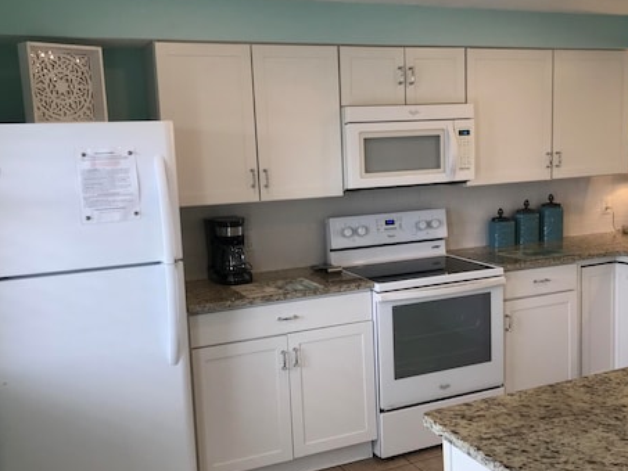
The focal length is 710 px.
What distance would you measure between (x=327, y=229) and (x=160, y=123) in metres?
1.30

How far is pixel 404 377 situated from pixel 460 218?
1203mm

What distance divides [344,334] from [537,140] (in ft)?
5.52

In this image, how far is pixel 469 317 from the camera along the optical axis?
358 cm

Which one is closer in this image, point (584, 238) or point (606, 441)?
point (606, 441)

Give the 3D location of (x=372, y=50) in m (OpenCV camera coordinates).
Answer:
(0.30, -0.93, 3.59)

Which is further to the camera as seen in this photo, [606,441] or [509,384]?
[509,384]

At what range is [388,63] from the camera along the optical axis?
3635 millimetres

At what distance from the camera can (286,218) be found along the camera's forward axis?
12.5ft

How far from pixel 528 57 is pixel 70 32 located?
2415mm

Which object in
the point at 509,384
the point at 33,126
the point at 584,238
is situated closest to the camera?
the point at 33,126

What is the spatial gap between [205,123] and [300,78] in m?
0.52

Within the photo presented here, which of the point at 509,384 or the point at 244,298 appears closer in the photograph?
the point at 244,298

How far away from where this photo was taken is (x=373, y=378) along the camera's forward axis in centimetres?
342

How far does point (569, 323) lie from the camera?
3.89 m

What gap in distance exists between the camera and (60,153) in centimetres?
265

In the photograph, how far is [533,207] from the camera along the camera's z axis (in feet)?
14.6

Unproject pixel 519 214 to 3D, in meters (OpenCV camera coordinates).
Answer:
(1.26, -0.13, 4.28)

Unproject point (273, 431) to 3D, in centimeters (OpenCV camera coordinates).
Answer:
(-19, 91, 326)

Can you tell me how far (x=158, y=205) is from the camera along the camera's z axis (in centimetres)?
278

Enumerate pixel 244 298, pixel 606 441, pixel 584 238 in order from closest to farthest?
pixel 606 441
pixel 244 298
pixel 584 238

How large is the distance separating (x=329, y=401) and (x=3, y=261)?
5.12ft

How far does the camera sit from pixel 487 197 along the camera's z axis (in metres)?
4.29
